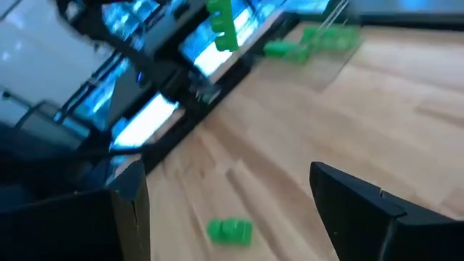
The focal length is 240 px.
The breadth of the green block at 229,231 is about 3.6 cm.
